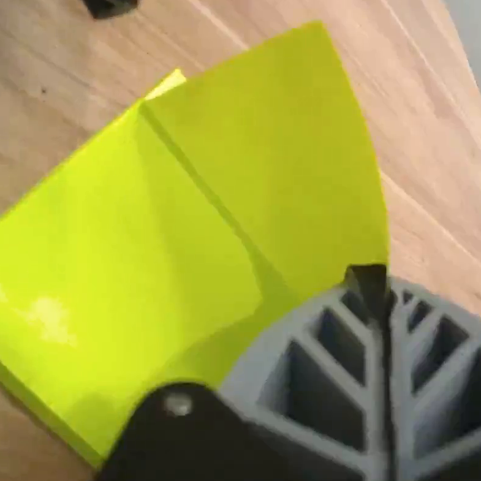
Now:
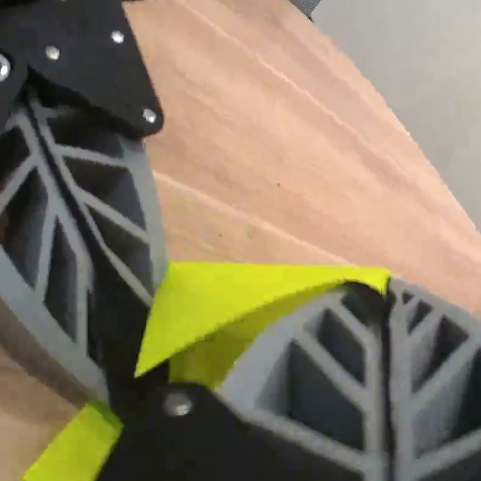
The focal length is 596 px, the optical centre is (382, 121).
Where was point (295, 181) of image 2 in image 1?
[348, 77]
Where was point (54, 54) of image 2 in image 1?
moved
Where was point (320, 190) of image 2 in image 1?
[371, 94]
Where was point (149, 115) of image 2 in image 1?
moved
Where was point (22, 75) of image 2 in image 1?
moved
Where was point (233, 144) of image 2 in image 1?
[296, 18]
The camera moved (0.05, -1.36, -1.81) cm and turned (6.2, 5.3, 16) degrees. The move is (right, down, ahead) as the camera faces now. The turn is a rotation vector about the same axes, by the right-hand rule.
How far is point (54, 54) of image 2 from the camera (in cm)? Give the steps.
Match in image 1: it moved, so can't triangulate
Estimated depth ~ 11.2 cm
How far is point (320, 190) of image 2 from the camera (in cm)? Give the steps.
Match in image 1: (371, 94)
Lens distortion: small
With the camera's turn undone = (371, 94) rotated by (-6.2, -5.3, -16) degrees = (318, 170)
Disparity in y = 170 - 190 = -20 px
Pixels from centre = 170 - 121 = 49 px
Depth = (focal length * move down - pixels from centre * move ahead) / disparity = (596 * (-1.36) - 49 * (-1.81)) / (-20) = (-810.56 - (-88.69)) / (-20) = -721.87 / (-20) = 36.1 cm
